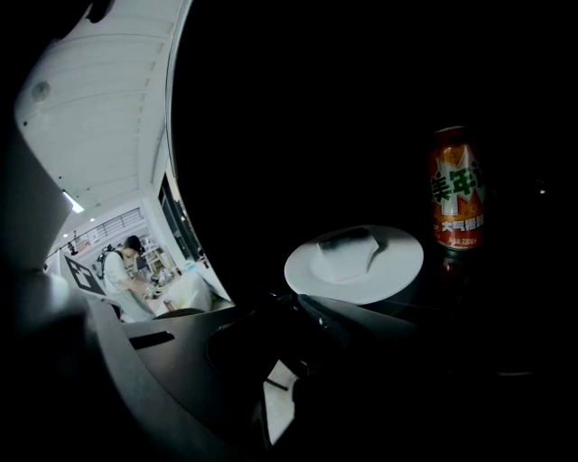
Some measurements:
### Can you tell if the spot at pixel (176,185) is closer to the camera than the spot at pixel (185,241)?
yes

### Please estimate how far the spot at pixel (191,267) lies from the spot at pixel (169,206). Answer in a sentence.
The distance from the spot at pixel (191,267) to the spot at pixel (169,206) is 4.0 ft.

### What distance is the spot at pixel (311,283) from the camera at? Answer in a sentence.
The spot at pixel (311,283) lies at roughly 0.4 ft from the camera.

### In this picture, how far from the camera is the spot at pixel (191,269)? Answer in a sentence.
From the viewpoint of this photo, the spot at pixel (191,269) is 6.7 ft away.

### How much is the distance from the spot at pixel (176,185) to the spot at pixel (191,269)? Answer in a sentence.
The segment joining the spot at pixel (176,185) and the spot at pixel (191,269) has a length of 8.8 ft.

